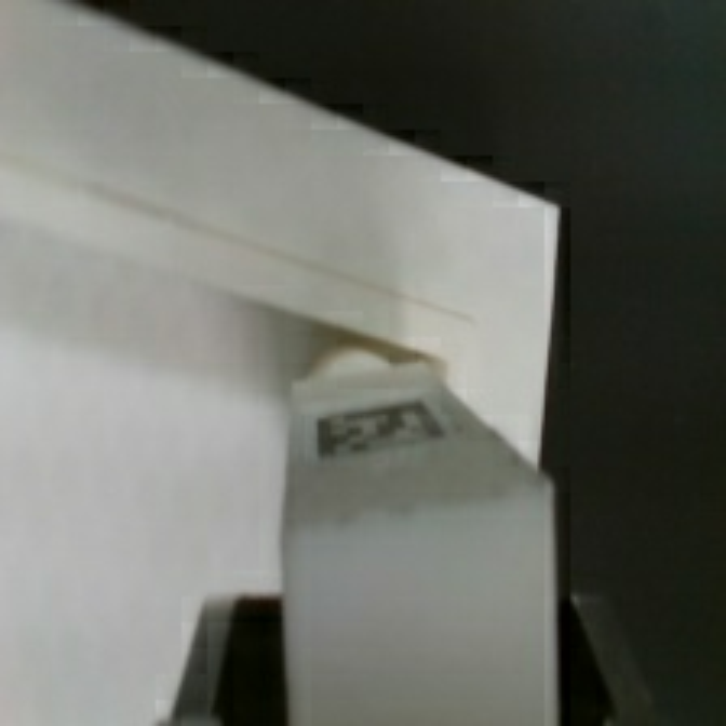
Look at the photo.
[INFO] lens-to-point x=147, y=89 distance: 11.2 centimetres
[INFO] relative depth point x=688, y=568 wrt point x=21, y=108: 6.4 centimetres
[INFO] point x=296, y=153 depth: 11.9 centimetres
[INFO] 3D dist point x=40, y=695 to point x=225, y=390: 6.5 centimetres
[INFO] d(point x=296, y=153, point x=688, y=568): 15.0 centimetres
